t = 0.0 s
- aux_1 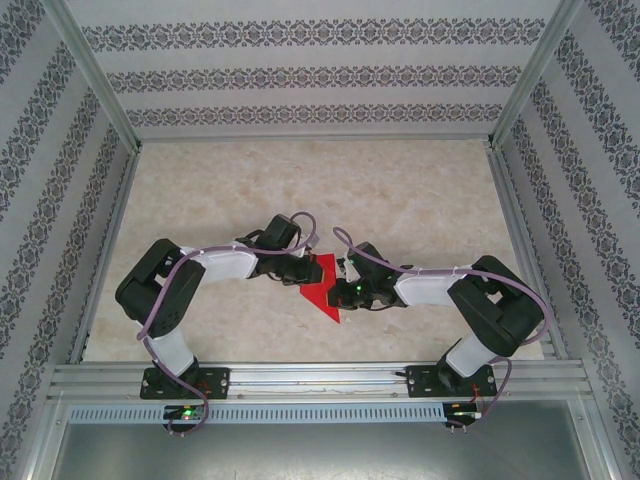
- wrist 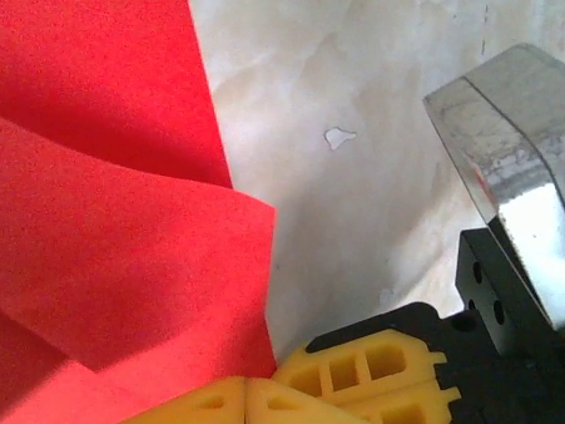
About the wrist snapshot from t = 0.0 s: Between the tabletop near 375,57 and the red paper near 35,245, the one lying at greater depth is the tabletop.
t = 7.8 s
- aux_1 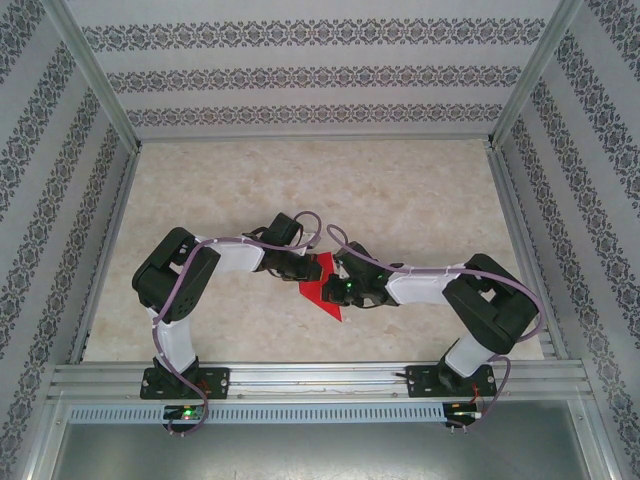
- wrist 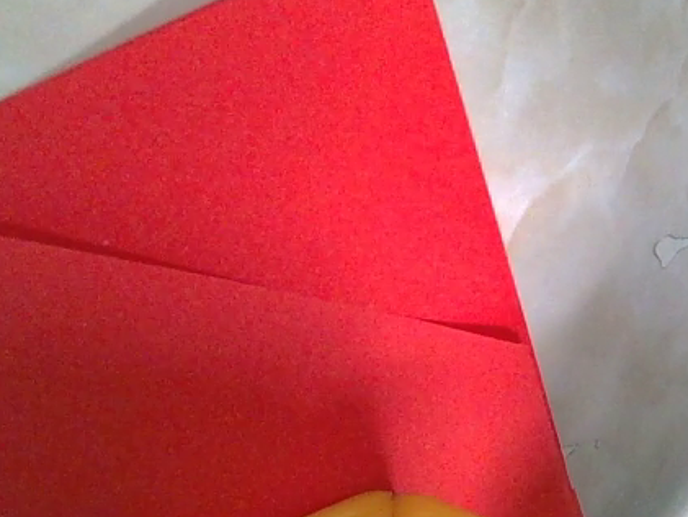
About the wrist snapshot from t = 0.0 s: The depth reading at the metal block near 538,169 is 2.9 inches.
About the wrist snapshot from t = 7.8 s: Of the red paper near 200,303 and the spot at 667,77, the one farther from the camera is the spot at 667,77.
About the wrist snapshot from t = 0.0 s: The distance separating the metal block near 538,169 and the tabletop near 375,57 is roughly 4.0 inches.
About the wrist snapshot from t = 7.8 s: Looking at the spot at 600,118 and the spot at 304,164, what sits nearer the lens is the spot at 304,164.
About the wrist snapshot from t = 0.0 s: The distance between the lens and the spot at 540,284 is 3.4 inches.
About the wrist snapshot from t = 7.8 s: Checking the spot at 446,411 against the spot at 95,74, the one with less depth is the spot at 95,74.
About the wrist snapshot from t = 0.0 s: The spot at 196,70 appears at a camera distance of 4.3 inches.
